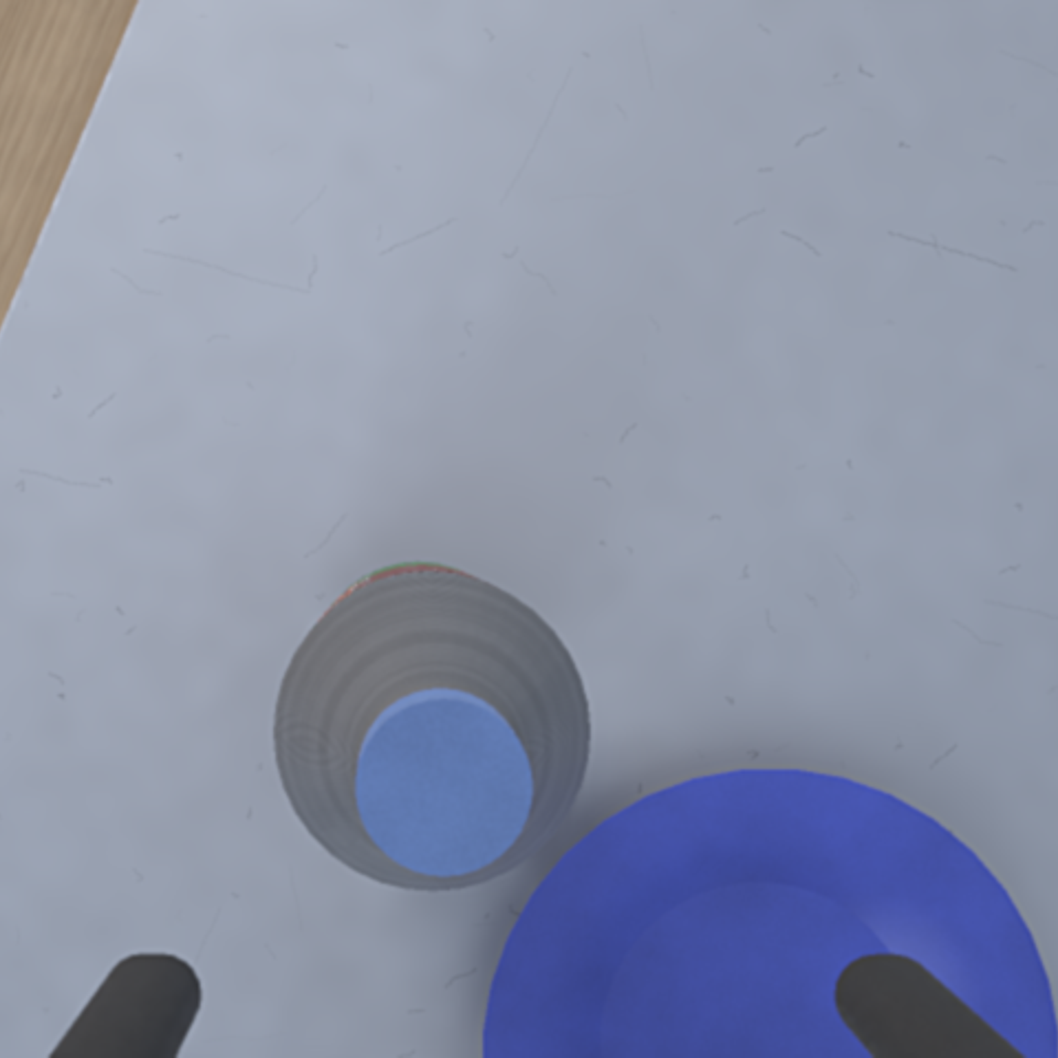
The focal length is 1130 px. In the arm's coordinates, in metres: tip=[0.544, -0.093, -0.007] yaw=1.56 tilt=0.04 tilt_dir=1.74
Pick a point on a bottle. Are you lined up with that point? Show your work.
Bottle: at (430, 743)
Where the gripper would land: (472, 839)
Error right in the picture ≈ -0.008 m
Error up in the picture ≈ 0.023 m
Picture right, in the arm's axes = (cos(yaw), sin(yaw)) = (cos(1.56), sin(1.56)) = (0.011, 1.000)
Picture up, in the arm's axes = (-sin(yaw), cos(yaw)) = (-1.000, 0.011)
Move = error right * picture right + error up * picture up = -0.008 * (0.011, 1.000) + 0.023 * (-1.000, 0.011) = (-0.023, -0.008) m
Goal = tip + move = (0.544, -0.093) + (-0.023, -0.008) = (0.521, -0.101) m
Length of the move = sqrt((-0.023)^2 + (-0.008)^2) = 0.024 m
Lined up (within 0.02 m)? 0.024 >= 0.02, so no
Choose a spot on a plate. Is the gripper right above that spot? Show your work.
Plate: at (754, 926)
Where the gripper would land: (472, 839)
Error right in the picture ≈ 0.102 m
Error up in the picture ≈ -0.069 m
Picture right, in the arm's axes = (cos(yaw), sin(yaw)) = (cos(1.56), sin(1.56)) = (0.011, 1.000)
Picture up, in the arm's axes = (-sin(yaw), cos(yaw)) = (-1.000, 0.011)
Move = error right * picture right + error up * picture up = 0.102 * (0.011, 1.000) + (-0.069) * (-1.000, 0.011) = (0.070, 0.101) m
Goal = tip + move = (0.544, -0.093) + (0.070, 0.101) = (0.614, 0.008) m
Length of the move = sqrt(0.070^2 + 0.101^2) = 0.123 m
Lined up (within 0.02 m)? 0.123 >= 0.02, so no
